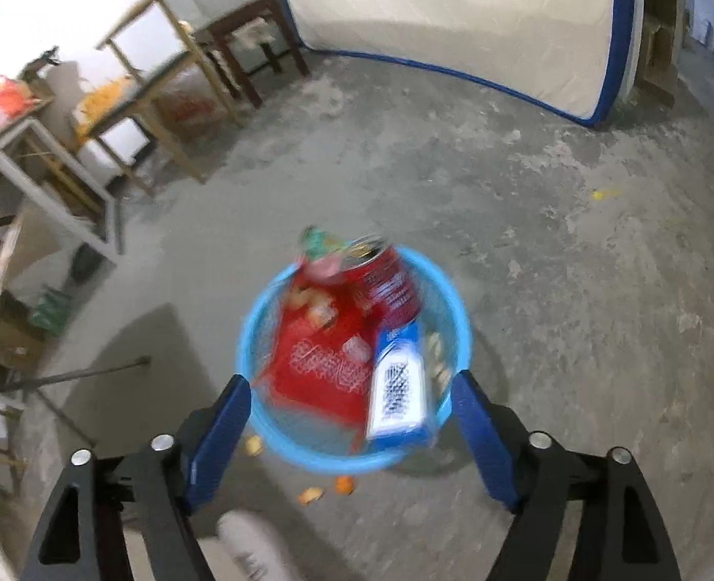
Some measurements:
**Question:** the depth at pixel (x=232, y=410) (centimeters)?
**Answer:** 9.5 cm

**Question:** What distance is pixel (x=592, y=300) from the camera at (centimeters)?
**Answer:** 44.7 cm

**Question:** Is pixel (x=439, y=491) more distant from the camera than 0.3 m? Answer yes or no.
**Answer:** yes

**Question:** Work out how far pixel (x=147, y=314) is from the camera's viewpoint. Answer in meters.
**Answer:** 0.743 m

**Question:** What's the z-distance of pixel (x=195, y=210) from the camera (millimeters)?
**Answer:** 879 mm

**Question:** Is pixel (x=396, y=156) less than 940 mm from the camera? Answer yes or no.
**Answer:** yes

